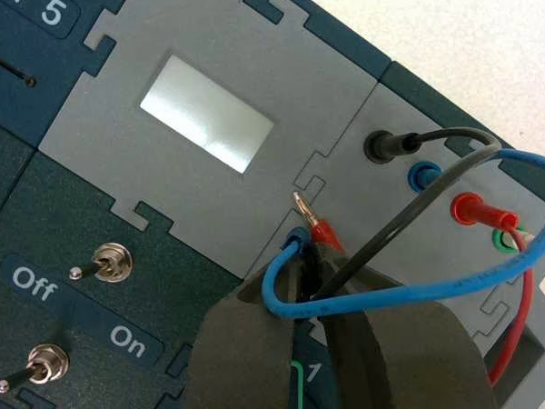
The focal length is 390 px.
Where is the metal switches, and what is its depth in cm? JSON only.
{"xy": [113, 263], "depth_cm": 15.7}
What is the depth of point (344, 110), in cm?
15.6
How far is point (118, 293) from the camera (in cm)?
16.3
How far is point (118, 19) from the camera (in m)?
0.149
